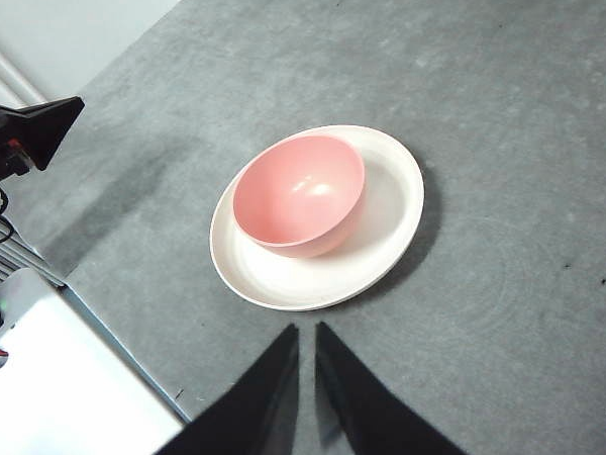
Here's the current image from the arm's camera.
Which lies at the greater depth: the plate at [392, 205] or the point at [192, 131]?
the point at [192, 131]
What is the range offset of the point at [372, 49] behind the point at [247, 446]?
18.8 in
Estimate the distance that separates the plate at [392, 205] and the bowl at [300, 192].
3.6 in
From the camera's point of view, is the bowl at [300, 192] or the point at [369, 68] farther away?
the point at [369, 68]
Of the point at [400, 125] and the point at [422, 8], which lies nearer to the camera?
the point at [400, 125]
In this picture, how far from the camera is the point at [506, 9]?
19.8 in
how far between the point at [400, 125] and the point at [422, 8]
7.7 in
